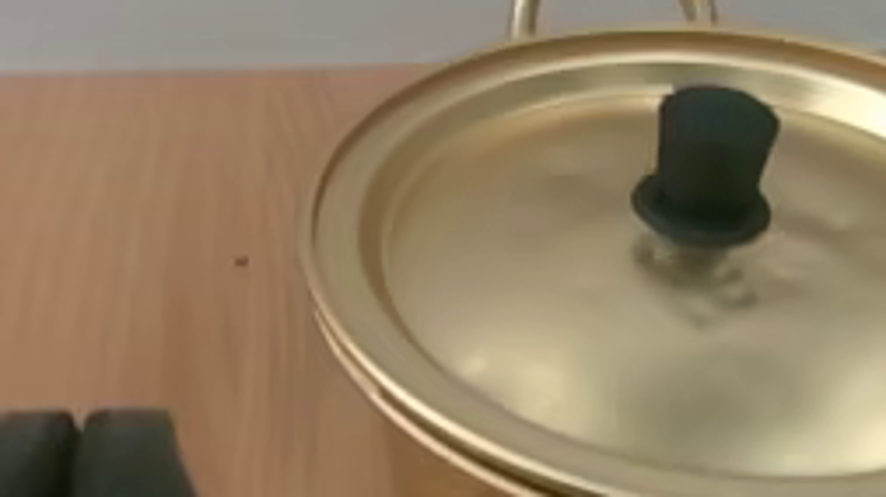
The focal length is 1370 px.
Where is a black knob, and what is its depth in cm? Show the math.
Location: (702, 201)
Opposite edges: (696, 247), (714, 84)
Size in pixels = √((714 − 696)² + (247 − 84)²) = 164 px
True size ≈ 3.3 cm
Distance = focal length × true size / size in pixels = 1370 × 3.3 / 164 = 27.6 cm
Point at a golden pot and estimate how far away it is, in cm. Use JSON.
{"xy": [740, 330], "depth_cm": 25.8}
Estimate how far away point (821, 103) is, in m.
0.327
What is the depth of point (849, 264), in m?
0.269
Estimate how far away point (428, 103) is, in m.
0.335
